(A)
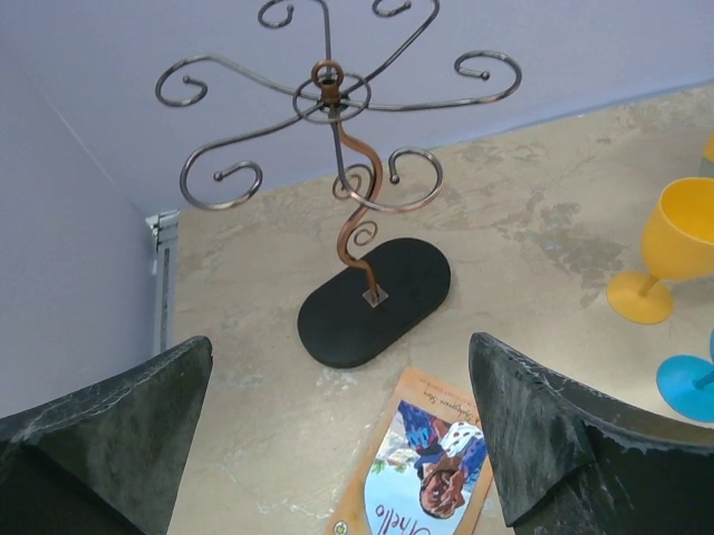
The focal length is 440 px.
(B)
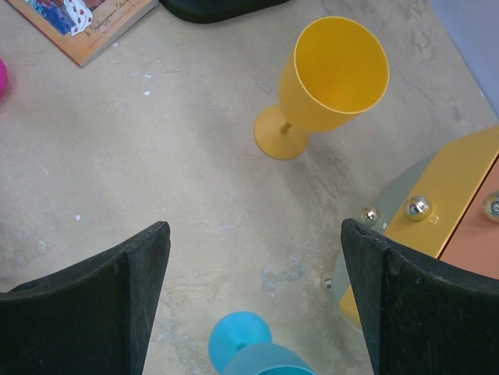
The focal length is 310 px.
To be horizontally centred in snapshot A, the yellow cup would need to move left.
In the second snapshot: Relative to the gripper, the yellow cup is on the right.
